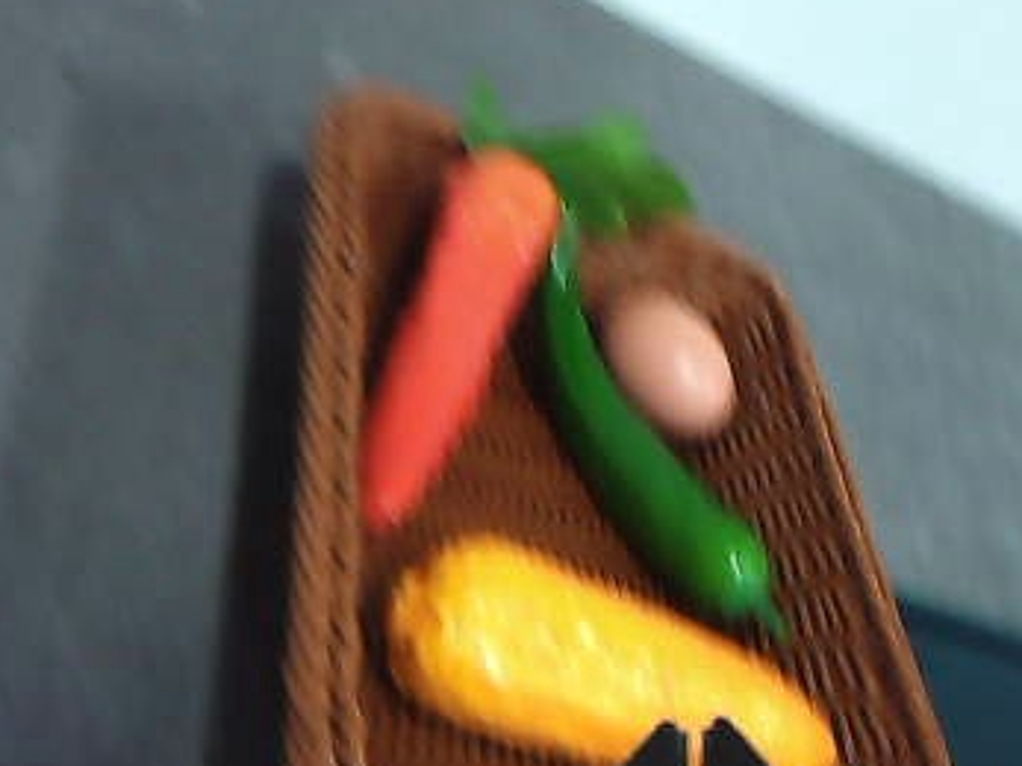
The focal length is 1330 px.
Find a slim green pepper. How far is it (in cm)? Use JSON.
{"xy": [637, 469], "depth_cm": 44.1}
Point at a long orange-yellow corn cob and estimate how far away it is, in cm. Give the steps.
Location: (608, 664)
Endpoints: (584, 764), (647, 605)
Size in pixels = √((647 − 584)² + (764 − 605)²) = 171 px
Real size ≈ 4.5 cm
Depth = focal length × real size / size in pixels = 1330 × 4.5 / 171 = 35.0 cm
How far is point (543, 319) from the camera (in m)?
0.46
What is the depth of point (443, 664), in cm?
33.0
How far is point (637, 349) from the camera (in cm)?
47.9
